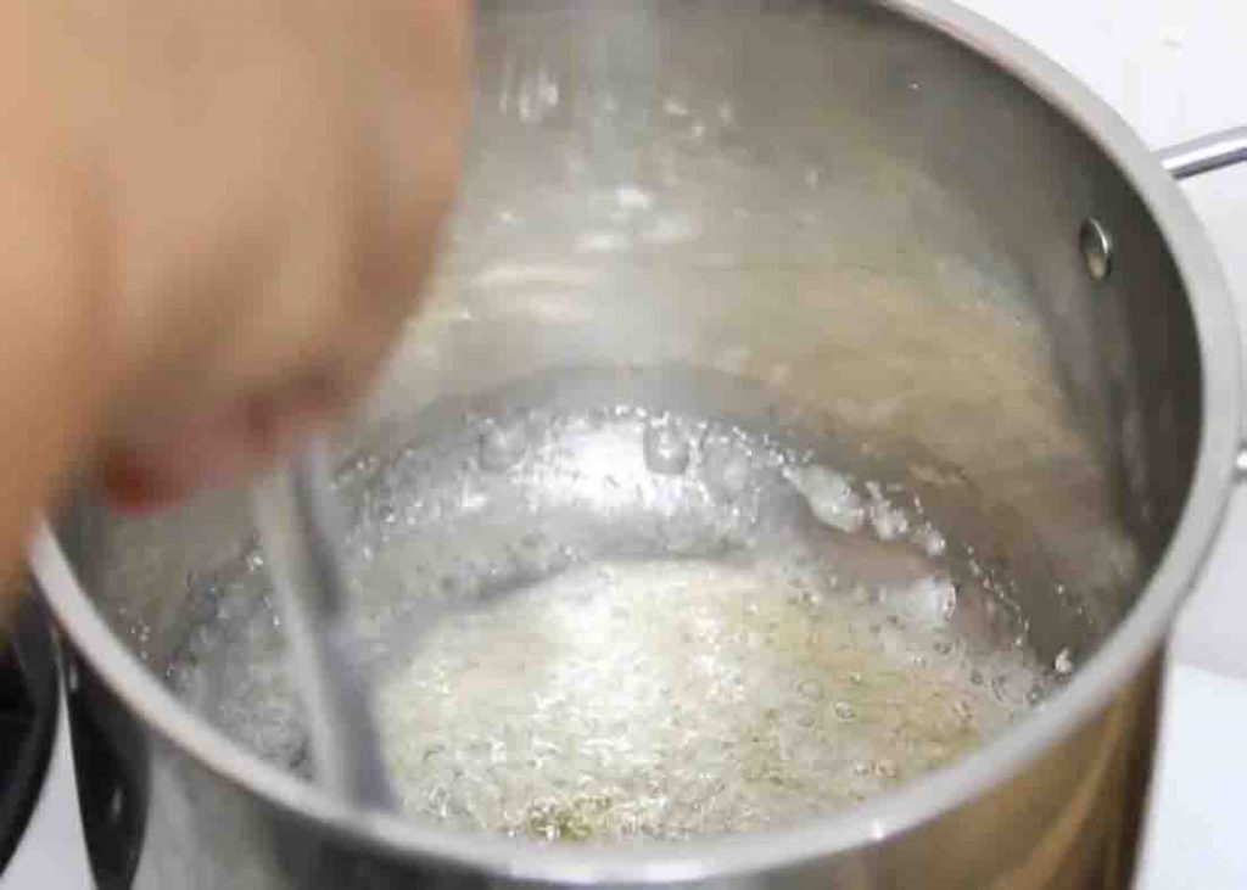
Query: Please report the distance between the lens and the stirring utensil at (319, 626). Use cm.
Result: I'd say 71.6 centimeters.
